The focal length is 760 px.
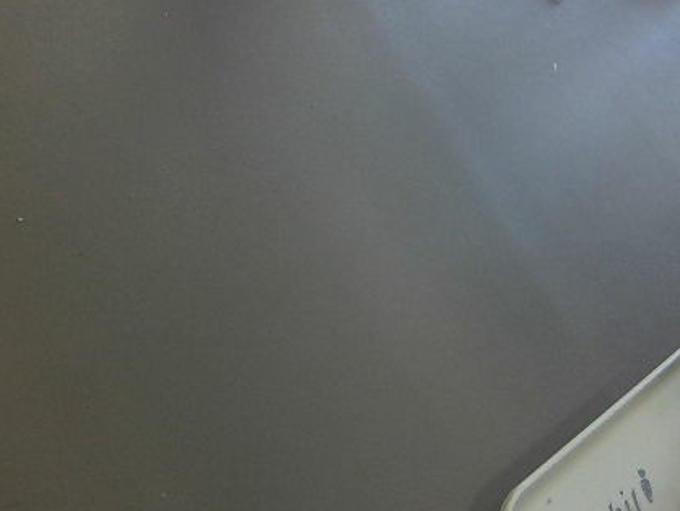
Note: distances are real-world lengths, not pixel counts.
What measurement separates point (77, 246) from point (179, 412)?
8.5 cm

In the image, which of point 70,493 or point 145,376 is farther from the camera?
point 145,376

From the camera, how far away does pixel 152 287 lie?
34.3 cm

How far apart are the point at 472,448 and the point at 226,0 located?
0.908ft

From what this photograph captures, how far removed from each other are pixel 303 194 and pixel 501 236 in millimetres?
124

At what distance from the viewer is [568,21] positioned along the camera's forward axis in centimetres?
55.5

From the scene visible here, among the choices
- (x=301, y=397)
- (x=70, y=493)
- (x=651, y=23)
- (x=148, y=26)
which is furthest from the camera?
(x=651, y=23)

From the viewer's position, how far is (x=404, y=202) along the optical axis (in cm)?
42.0

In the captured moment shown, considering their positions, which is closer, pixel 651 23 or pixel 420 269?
pixel 420 269

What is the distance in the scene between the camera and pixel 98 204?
347 millimetres

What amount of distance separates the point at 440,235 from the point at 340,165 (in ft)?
0.223

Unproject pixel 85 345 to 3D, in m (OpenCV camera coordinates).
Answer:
(-0.105, 0.037, 0.321)

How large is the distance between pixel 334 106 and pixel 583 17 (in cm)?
25.4

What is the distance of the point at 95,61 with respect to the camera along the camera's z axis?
14.78 inches

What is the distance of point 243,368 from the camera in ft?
1.130

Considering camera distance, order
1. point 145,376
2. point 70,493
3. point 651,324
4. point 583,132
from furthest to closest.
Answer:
point 583,132
point 651,324
point 145,376
point 70,493

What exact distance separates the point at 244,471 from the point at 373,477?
0.198 feet

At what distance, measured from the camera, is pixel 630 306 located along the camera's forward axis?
0.461 meters

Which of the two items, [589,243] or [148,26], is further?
[589,243]

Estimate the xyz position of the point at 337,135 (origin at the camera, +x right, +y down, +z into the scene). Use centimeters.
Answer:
(-0.1, -6.7, 42.0)

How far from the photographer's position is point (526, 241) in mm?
446

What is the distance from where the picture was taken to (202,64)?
40.2 centimetres

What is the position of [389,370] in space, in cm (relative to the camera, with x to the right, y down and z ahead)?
(2.4, 5.6, 37.5)
